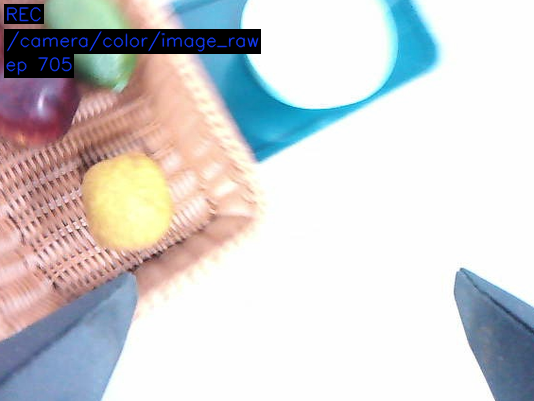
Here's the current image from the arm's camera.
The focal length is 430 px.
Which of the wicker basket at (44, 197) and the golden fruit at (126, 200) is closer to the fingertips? the golden fruit
